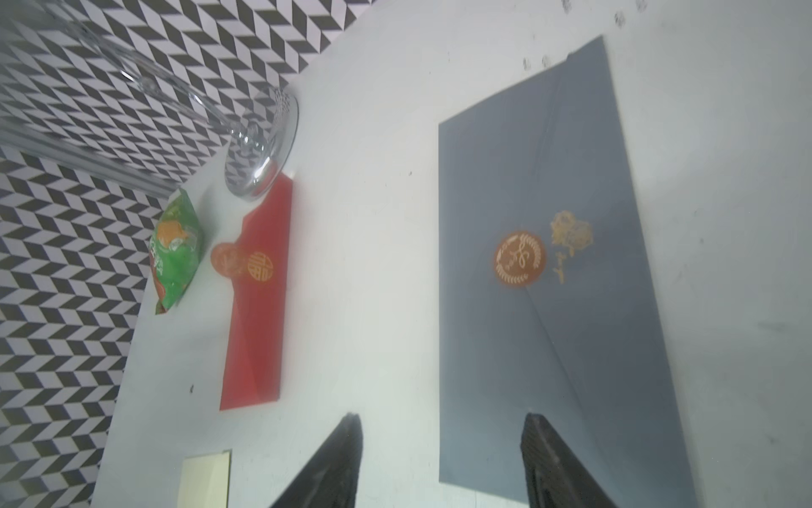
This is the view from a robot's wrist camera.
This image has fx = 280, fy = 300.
**Question:** What distance along the pointing axis separates the jaws from the sealed dark grey envelope?
**Answer:** 6.9 cm.

**Question:** What left-right shift would put the TCP in line with the sealed dark grey envelope?
**Answer:** Right by 6.2 cm.

**Question:** To point directly at the sealed dark grey envelope, which way does the arm need to shift in the wrist camera view, upward or downward?
**Answer:** Up.

